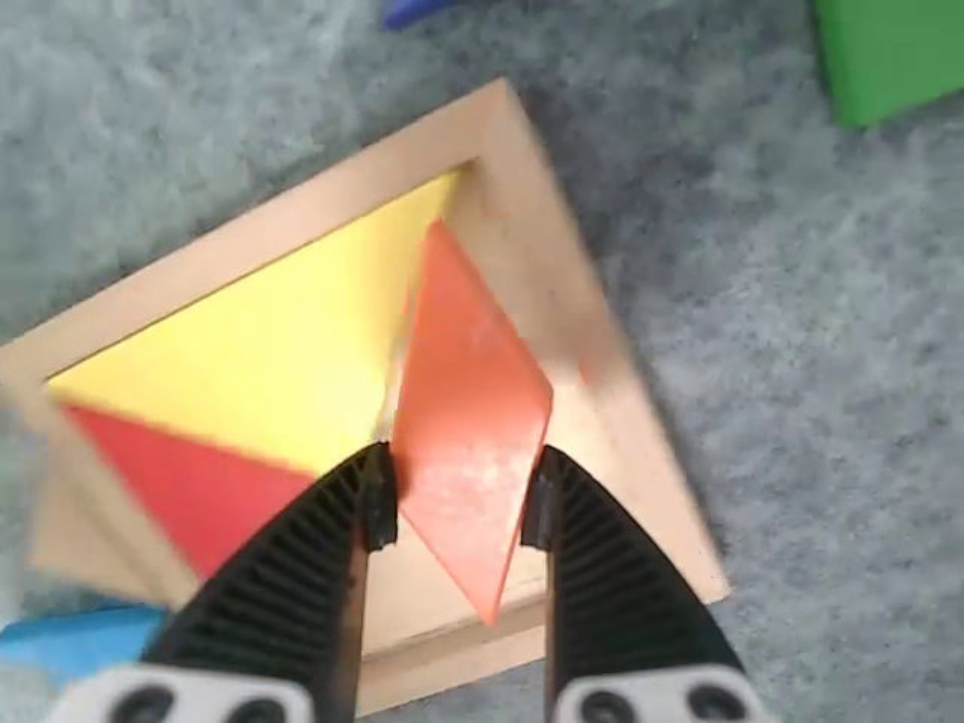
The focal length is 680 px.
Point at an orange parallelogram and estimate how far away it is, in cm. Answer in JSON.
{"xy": [470, 408], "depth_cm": 11.8}
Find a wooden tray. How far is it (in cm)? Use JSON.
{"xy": [603, 347], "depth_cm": 14.5}
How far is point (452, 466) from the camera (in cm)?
12.2
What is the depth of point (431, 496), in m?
0.125
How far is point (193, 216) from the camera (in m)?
0.155
